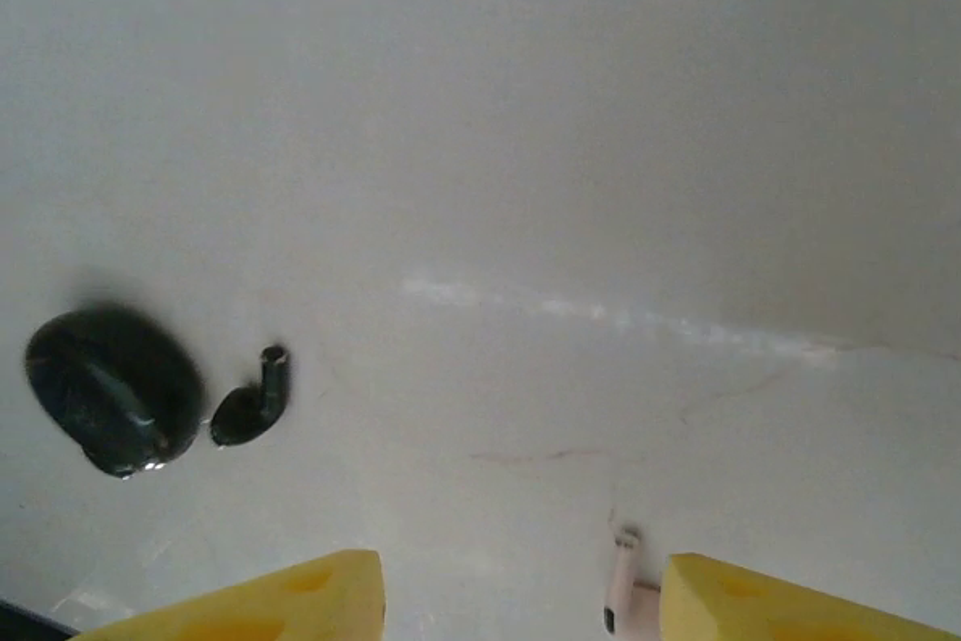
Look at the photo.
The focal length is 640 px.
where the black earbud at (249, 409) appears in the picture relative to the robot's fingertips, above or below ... above
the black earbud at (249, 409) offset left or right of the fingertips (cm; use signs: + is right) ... -7
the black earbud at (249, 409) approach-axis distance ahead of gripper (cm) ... 7
